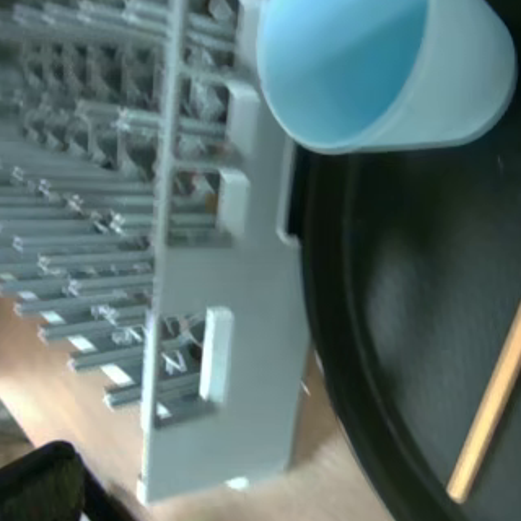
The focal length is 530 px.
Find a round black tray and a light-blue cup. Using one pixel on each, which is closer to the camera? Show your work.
Round black tray: at (427, 220), depth ≈ 25.8 cm
Light-blue cup: at (388, 57), depth ≈ 21.4 cm
Compare the depths: 21.4 < 25.8
Closer: light-blue cup
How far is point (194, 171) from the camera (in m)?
0.254
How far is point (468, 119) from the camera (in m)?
0.207
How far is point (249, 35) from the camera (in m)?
0.243
